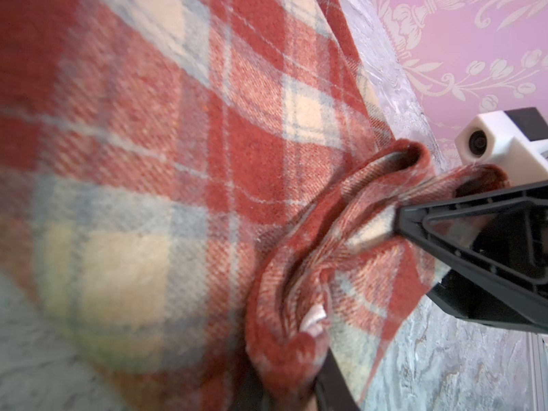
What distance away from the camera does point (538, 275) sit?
0.105 m

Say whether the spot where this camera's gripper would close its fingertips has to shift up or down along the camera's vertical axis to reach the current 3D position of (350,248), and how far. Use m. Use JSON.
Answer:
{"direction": "up", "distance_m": 0.029}

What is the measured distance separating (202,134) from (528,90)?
45.4 centimetres

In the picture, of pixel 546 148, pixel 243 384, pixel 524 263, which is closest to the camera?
pixel 243 384

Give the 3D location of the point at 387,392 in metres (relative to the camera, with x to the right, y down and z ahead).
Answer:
(0.076, 0.116, 0.148)

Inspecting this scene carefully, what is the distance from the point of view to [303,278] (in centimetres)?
9.8

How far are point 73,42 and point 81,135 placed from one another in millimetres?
26

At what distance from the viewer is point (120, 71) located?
0.076 metres

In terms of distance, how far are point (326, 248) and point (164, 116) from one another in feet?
0.275

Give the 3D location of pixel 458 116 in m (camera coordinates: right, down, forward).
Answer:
(0.308, -0.139, 0.356)

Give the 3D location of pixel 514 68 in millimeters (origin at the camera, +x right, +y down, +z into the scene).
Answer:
(339, -181, 293)

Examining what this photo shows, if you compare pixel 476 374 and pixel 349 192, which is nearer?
pixel 349 192

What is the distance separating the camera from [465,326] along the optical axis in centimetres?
23.4

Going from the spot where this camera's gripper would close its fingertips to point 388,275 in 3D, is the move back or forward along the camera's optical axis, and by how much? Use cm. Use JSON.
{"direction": "forward", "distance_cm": 1.9}

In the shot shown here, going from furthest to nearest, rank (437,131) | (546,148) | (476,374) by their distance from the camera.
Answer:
1. (437,131)
2. (476,374)
3. (546,148)

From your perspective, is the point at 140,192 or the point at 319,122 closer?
the point at 140,192

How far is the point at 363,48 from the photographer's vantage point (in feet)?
0.855

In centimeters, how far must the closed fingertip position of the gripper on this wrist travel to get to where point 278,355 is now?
2.5

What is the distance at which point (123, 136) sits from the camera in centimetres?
7.3

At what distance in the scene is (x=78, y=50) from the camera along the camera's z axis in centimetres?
7.0

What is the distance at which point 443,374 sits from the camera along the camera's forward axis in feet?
0.621

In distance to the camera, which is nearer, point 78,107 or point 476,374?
point 78,107

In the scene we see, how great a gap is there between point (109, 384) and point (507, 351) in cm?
44.0

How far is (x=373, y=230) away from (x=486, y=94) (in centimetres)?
38.1

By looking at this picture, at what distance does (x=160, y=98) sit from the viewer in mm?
82

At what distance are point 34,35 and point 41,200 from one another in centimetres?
4.1

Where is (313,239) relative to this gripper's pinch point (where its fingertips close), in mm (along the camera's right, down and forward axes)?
(11, -33, 17)
